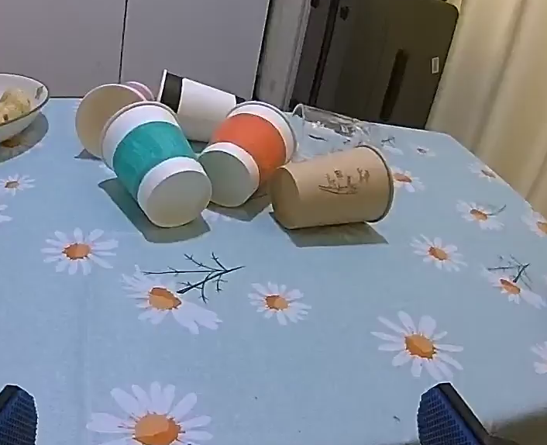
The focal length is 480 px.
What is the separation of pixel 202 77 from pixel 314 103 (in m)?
0.492

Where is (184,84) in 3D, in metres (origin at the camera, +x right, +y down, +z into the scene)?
(-0.090, -0.144, 0.475)

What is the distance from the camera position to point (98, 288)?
0.292 m

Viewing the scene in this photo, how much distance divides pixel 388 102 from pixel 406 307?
1.146 meters

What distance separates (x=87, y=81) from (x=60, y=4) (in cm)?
31.0

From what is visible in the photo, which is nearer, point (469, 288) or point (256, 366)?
point (256, 366)

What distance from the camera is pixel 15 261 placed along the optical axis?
295 mm

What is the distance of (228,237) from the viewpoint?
0.374m

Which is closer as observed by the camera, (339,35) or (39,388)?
(39,388)

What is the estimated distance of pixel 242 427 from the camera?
228 millimetres

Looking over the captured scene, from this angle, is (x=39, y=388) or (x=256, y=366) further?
(x=256, y=366)

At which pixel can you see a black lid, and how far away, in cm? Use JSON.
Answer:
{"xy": [201, 104], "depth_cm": 47.7}

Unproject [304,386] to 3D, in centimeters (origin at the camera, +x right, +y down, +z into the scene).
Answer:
(1.9, 9.3, 26.1)

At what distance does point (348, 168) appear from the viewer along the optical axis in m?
0.389

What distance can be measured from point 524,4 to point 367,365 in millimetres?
1210

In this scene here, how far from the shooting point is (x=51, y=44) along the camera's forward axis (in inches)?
57.73

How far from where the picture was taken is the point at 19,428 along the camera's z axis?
8.8 centimetres

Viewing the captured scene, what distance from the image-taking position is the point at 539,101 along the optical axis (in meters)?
1.076
